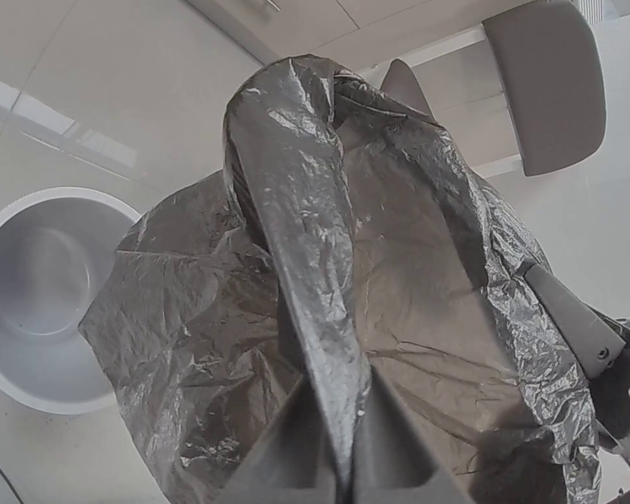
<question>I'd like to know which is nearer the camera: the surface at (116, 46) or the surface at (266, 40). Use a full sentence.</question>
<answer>Comparing how far the surface at (116, 46) and the surface at (266, 40) are from the camera, the nearer is the surface at (116, 46).</answer>
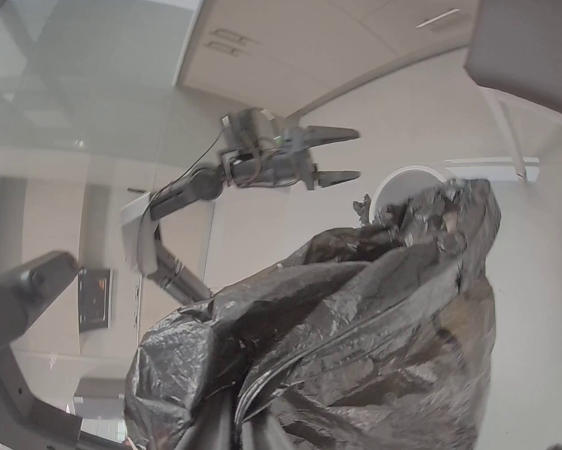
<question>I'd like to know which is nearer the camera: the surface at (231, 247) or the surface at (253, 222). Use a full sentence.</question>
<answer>Comparing how far the surface at (231, 247) and the surface at (253, 222) are from the camera, the nearer is the surface at (253, 222).</answer>
